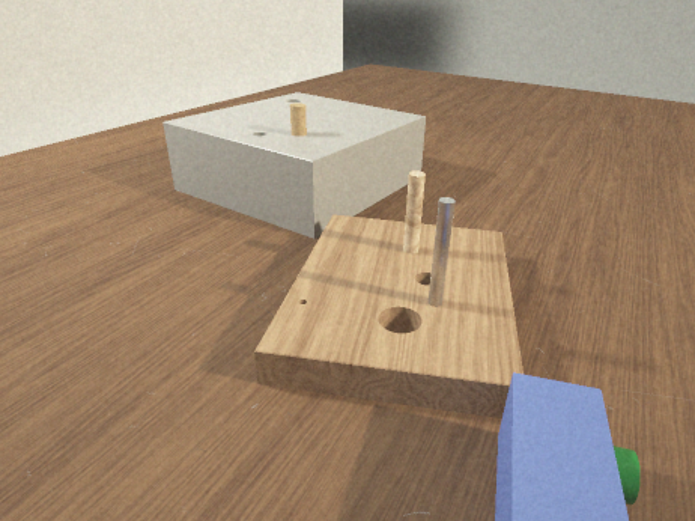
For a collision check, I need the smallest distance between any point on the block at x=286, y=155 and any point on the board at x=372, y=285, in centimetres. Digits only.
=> 1.1
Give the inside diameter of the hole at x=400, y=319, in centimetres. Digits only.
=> 2.1
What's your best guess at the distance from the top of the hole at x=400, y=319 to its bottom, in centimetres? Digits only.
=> 1.1
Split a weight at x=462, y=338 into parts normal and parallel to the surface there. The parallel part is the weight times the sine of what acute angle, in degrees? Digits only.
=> 0
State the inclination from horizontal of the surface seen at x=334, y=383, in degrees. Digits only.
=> 90
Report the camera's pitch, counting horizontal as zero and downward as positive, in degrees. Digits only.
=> 30
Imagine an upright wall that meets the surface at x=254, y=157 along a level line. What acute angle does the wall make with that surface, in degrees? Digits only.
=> 0
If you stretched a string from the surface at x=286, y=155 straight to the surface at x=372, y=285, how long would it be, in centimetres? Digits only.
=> 12.2
